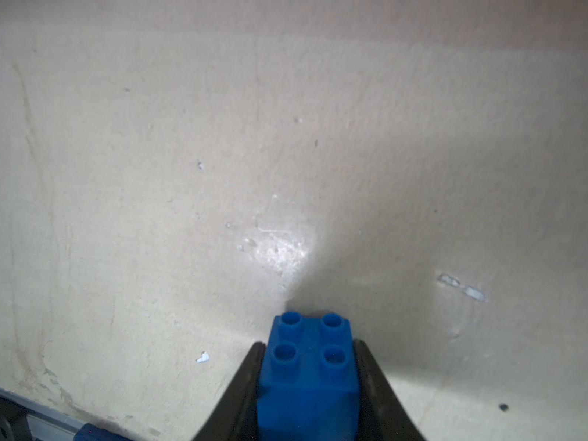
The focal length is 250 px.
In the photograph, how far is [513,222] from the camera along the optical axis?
7.8cm

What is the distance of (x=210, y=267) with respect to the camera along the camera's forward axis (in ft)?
0.396

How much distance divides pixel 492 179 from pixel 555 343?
61 mm

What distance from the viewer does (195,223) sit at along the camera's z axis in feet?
0.383

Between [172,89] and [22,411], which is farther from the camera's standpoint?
[22,411]

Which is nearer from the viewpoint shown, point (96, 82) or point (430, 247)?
point (430, 247)

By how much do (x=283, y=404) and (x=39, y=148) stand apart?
16.5 cm

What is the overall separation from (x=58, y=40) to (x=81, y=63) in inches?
0.56

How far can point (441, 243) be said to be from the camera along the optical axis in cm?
8.7

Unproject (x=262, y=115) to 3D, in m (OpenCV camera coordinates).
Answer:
(-0.012, -0.037, 0.094)

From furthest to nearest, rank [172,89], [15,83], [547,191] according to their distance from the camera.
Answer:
[15,83]
[172,89]
[547,191]

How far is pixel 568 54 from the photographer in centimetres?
6.4

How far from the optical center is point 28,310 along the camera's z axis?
175mm

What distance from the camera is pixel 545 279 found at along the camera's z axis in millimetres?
79

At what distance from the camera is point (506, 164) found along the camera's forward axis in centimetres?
7.5

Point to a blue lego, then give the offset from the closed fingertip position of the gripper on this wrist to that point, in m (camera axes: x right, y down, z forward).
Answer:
(307, 385), offset (-0.001, -0.003, -0.020)

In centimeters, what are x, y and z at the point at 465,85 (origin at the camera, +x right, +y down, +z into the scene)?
(5.3, -3.9, 7.3)

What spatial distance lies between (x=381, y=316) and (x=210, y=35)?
12.2 centimetres
